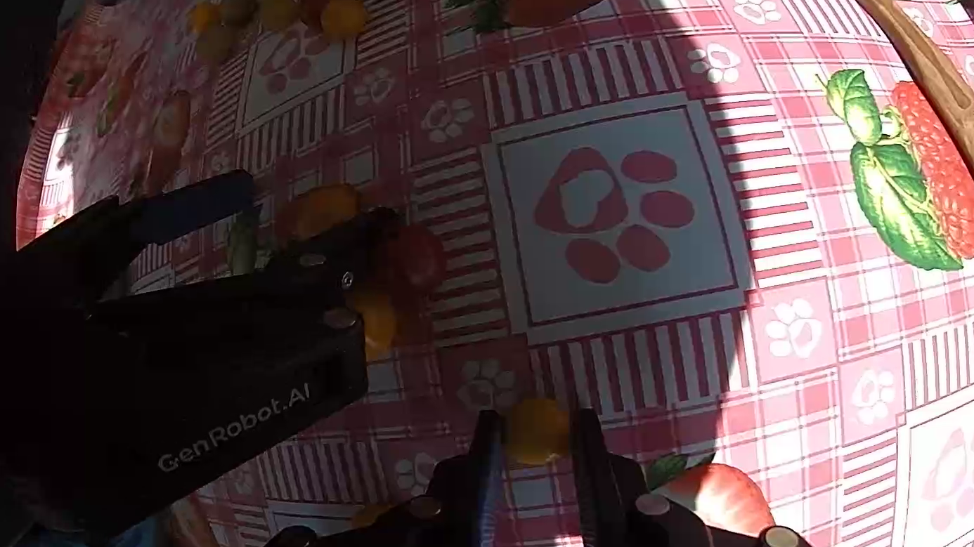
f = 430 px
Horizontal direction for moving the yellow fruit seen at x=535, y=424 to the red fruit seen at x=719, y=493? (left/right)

right

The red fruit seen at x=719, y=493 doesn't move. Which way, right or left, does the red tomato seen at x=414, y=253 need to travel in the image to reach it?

right

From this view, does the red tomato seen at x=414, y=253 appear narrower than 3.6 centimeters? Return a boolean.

true

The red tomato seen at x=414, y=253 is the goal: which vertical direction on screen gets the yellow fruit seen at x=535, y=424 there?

up

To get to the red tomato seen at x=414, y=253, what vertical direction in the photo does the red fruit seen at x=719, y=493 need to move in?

up

